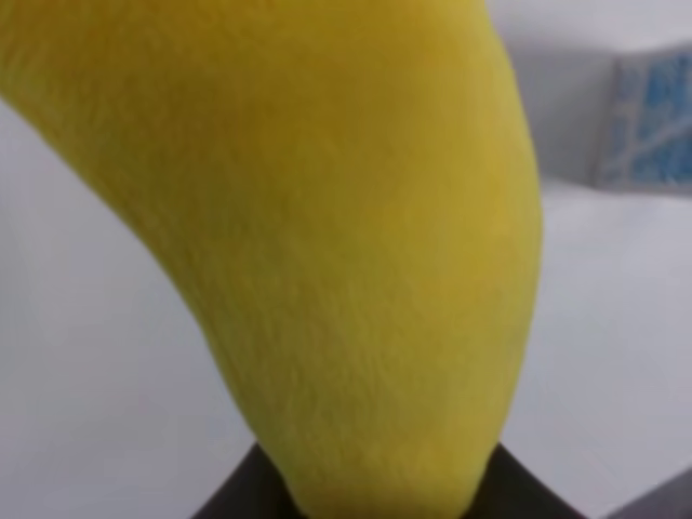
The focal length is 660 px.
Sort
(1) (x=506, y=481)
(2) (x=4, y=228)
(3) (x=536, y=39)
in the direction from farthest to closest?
(3) (x=536, y=39)
(2) (x=4, y=228)
(1) (x=506, y=481)

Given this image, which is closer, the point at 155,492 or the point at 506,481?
the point at 506,481

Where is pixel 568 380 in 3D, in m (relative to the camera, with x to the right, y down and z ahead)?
(0.108, 0.059, 0.328)

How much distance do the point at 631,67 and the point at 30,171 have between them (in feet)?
0.840

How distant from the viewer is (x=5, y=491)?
27.0 centimetres

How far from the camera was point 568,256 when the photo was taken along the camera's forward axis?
12.49 inches

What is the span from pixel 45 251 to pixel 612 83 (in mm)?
256

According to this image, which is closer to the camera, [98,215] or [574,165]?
[98,215]

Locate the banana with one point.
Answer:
(324, 238)

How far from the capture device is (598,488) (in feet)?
1.123

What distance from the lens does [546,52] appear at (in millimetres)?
296

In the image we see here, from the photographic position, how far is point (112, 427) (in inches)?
10.88

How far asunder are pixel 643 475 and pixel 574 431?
51mm

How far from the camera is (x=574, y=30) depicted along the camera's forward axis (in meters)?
0.298

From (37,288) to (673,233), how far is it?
0.291 metres

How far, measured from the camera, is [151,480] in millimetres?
284

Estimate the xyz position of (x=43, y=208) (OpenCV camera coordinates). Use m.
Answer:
(-0.117, -0.020, 0.255)

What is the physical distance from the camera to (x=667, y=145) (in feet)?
0.867
